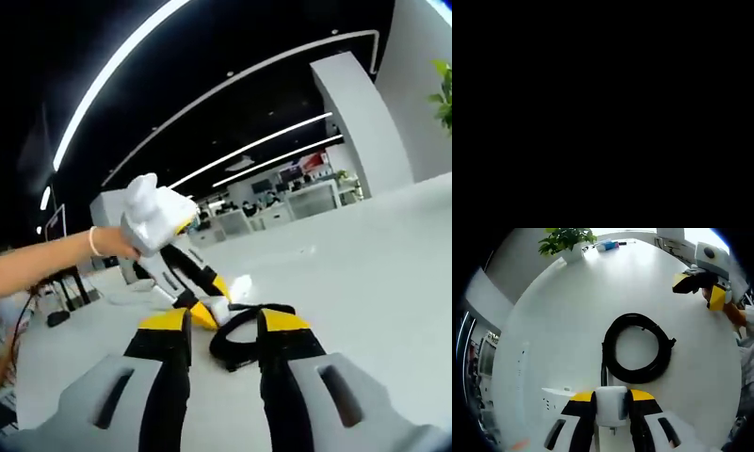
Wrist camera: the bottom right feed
Operator: Guess how far the desk located at (x=573, y=312) is from the lens. (Unit: millimetres) Number only.
Robot: 205
Operator: Tell me the distance from the viewpoint to the surface at (x=615, y=342). (Unit: millimetres) Number only.
Robot: 154
Operator: Give me the difference in range between the surface at (x=575, y=290) and the surface at (x=689, y=383), the first being farther. (Unit: millimetres) Number only.
Robot: 141
Operator: From the charger located at (x=611, y=405), how far is the desk located at (x=573, y=312) (millimetres)? Number only.
Robot: 200
Operator: Quick check: how far is the surface at (x=592, y=396) from the surface at (x=637, y=384) (millimetres)? Number only.
Robot: 65
Operator: Report the point-to-point distance between the surface at (x=611, y=273) and the surface at (x=615, y=342). (Unit: millimetres) Number only.
Robot: 243
